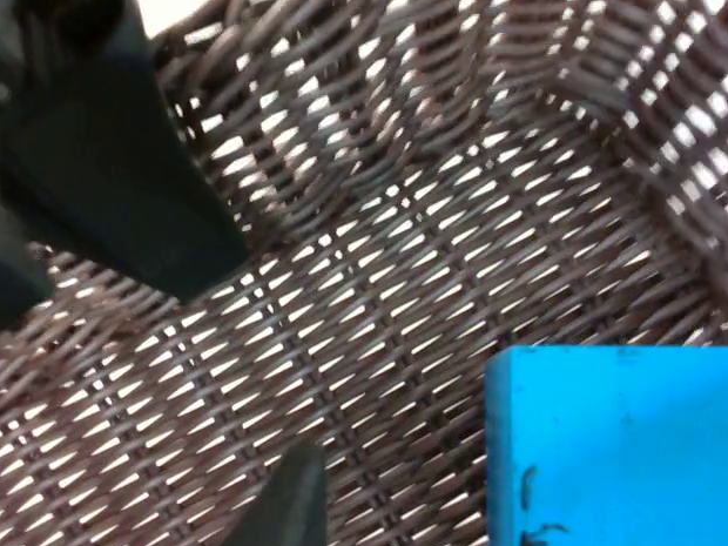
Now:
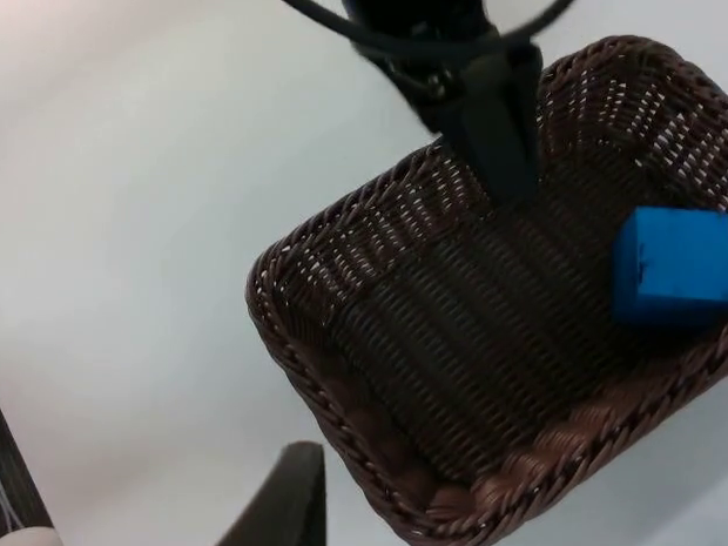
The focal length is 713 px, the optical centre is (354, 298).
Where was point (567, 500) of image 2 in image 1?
out of view
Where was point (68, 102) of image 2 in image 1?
out of view
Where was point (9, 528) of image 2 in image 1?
out of view
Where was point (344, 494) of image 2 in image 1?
out of view
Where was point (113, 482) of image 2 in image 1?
out of view
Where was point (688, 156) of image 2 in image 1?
out of view
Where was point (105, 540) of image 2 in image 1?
out of view
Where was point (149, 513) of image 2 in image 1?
out of view
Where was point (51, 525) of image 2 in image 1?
out of view
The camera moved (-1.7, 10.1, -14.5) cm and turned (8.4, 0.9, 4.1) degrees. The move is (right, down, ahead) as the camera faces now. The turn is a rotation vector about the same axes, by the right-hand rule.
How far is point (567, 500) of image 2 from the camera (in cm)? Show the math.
Same point in image 1: out of view, so can't triangulate
Depth ≈ 40.9 cm
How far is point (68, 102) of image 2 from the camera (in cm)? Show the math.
Same point in image 1: out of view, so can't triangulate
Depth ≈ 53.8 cm
